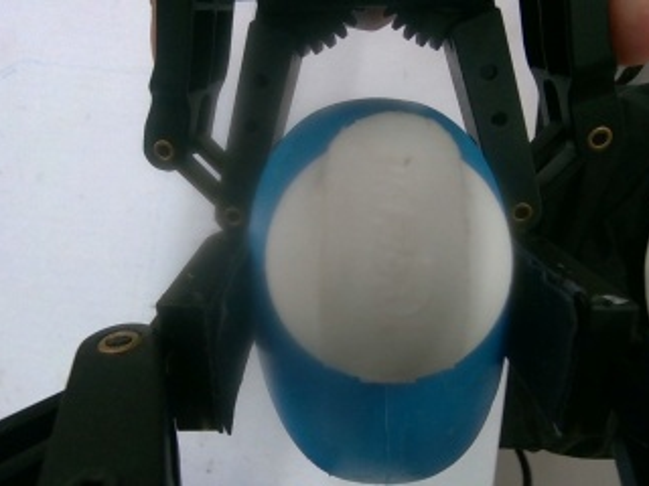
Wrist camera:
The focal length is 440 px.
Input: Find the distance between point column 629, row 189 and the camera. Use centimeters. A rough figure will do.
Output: 44
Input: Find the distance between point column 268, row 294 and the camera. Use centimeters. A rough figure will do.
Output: 8
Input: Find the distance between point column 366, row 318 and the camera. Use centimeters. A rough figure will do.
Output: 7
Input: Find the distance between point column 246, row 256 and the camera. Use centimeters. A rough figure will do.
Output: 9
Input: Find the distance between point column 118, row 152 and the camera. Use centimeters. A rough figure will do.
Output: 38
